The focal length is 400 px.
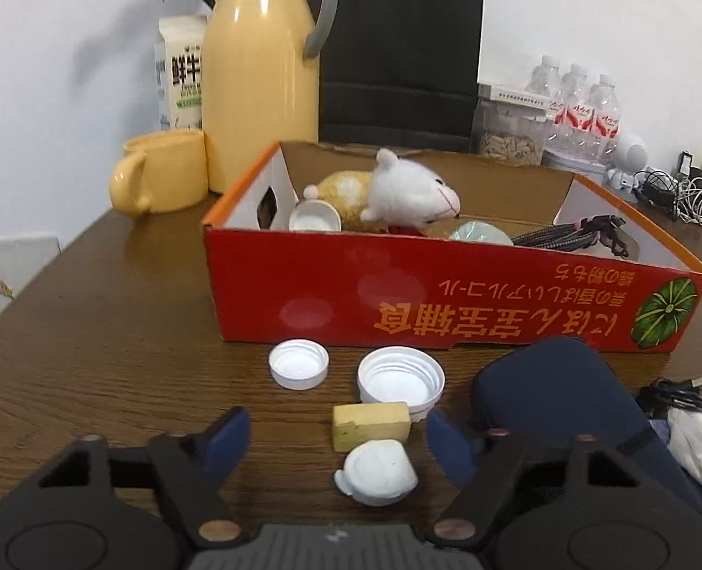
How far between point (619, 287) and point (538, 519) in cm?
19.4

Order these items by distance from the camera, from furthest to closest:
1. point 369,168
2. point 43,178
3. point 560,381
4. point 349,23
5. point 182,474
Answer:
point 43,178, point 349,23, point 369,168, point 560,381, point 182,474

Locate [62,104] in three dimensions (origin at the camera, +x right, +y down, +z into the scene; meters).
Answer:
(-0.555, -0.369, 0.577)

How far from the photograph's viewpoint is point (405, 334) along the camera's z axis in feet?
0.706

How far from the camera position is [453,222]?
0.399 meters

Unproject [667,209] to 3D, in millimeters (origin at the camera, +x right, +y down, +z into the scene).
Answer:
(627, -162, 604)

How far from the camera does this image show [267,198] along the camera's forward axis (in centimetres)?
29.9

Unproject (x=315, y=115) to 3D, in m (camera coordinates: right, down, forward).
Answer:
(-0.040, -0.199, 0.441)

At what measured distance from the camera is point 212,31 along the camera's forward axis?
353 millimetres

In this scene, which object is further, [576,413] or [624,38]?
[624,38]

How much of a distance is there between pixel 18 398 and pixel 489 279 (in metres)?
0.271

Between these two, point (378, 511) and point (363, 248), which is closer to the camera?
point (378, 511)

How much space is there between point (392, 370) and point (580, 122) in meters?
0.637

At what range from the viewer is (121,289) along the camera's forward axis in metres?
0.266

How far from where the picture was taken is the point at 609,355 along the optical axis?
22.6 centimetres

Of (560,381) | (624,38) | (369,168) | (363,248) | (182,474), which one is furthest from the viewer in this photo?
(624,38)

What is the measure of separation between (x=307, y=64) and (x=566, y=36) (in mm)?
512

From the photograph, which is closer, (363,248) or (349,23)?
(363,248)

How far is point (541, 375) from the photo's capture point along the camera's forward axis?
0.499 ft

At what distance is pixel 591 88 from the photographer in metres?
0.587

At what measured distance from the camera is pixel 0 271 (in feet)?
2.418

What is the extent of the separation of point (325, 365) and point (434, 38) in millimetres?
491

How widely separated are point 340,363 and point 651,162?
851 mm
